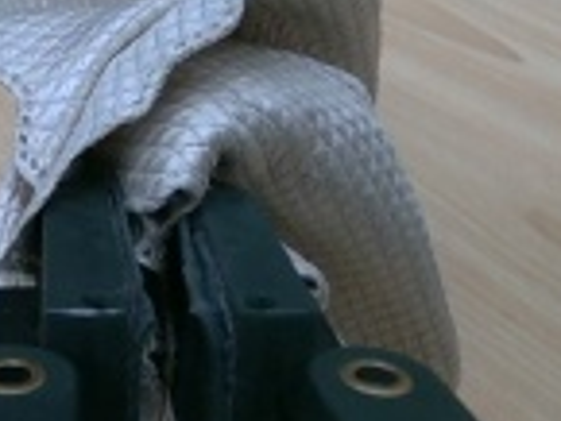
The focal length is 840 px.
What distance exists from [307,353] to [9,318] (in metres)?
0.03

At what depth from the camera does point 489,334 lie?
22.6 centimetres

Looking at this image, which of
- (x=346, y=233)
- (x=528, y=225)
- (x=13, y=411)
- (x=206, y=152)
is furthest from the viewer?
(x=528, y=225)

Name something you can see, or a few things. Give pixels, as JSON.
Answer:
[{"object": "beige cloth", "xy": [218, 56]}]

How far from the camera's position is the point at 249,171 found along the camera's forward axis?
0.338 ft

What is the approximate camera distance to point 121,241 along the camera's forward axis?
0.287 feet

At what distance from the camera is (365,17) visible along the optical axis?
127 mm

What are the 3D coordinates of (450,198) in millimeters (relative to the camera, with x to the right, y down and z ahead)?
(45, -3, 252)

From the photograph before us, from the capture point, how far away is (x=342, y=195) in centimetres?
11.2

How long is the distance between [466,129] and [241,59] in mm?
168

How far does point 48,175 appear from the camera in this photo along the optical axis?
0.09m

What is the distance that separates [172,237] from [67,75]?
0.03 metres

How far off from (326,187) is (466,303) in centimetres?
12.9

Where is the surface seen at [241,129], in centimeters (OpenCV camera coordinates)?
(-0.5, -0.9, 9.9)

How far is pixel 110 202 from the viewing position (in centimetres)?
9.5

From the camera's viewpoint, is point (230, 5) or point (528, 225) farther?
point (528, 225)

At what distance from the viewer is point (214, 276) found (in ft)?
0.27

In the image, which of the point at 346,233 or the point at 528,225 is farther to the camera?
the point at 528,225
